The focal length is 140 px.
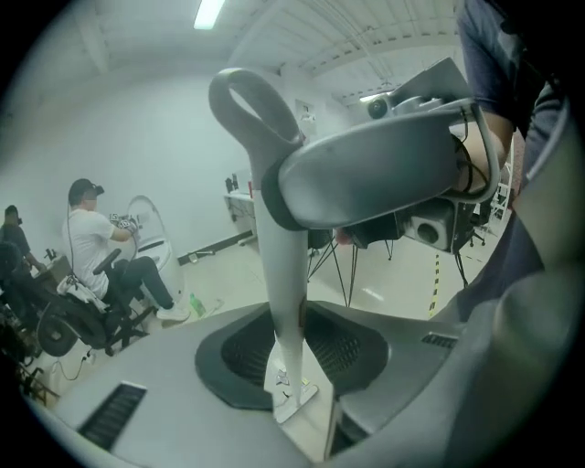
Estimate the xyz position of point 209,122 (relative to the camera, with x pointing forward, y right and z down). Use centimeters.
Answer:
(134.0, -98.9, -136.2)

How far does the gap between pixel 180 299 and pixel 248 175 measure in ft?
4.55

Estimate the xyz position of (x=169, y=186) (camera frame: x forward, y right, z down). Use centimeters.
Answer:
(128.5, -139.0, -51.2)

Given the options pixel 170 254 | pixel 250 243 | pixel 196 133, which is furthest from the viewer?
pixel 250 243

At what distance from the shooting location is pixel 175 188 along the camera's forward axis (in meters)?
1.34

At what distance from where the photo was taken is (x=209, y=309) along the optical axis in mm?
992

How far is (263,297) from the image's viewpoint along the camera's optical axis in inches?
44.18

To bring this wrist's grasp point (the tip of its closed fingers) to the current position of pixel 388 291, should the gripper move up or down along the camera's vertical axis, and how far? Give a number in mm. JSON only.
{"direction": "down", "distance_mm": 492}

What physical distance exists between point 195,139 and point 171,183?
60.3cm

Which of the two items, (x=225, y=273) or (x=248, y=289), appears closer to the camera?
(x=248, y=289)

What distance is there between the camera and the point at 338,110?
2.74 meters

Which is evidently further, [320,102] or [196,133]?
[320,102]

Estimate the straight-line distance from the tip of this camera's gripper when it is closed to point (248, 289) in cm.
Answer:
127.7

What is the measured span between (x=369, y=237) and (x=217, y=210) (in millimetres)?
1958

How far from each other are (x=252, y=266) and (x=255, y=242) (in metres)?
0.58

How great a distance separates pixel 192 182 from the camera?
1.45 meters

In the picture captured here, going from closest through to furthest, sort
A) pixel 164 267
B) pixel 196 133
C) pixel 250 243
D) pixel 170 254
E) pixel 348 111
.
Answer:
pixel 164 267 → pixel 170 254 → pixel 196 133 → pixel 250 243 → pixel 348 111

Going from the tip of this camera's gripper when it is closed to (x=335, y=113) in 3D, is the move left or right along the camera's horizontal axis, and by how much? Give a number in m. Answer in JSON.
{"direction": "right", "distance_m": 1.121}

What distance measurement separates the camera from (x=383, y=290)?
102.4 centimetres

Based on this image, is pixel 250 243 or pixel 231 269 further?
pixel 250 243

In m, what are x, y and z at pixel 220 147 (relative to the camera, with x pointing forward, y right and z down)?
(1.539, -0.876, -1.069)

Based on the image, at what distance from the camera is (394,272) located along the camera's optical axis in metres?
1.18

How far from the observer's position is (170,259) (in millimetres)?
1076

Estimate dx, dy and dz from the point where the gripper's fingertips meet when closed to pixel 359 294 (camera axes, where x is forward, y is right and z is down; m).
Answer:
(0.926, 0.601, 0.504)

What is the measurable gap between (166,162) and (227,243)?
134.2cm

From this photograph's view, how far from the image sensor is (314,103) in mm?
2073

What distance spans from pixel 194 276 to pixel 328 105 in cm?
411.1
